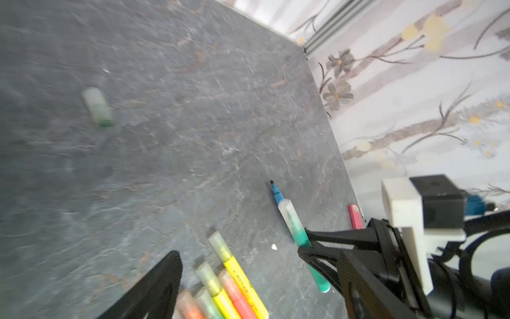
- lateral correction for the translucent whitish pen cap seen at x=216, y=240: Left
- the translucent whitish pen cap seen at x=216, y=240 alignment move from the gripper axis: Left by 5.4 cm and down by 10.3 cm
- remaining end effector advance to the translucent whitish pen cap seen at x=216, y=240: 9.8 cm
